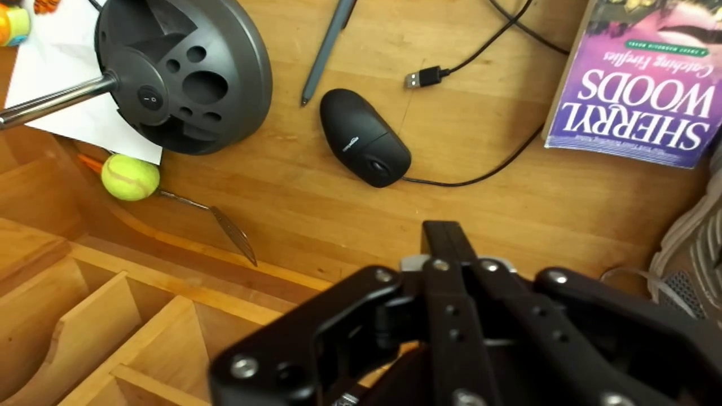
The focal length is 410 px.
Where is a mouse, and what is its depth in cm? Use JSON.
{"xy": [363, 135], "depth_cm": 38.0}
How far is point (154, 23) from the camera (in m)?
0.400
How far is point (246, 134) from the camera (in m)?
0.443
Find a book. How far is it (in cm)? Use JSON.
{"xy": [638, 89], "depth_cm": 27.3}
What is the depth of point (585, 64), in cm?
27.0
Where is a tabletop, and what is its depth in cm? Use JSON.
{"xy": [519, 208], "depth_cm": 39.2}
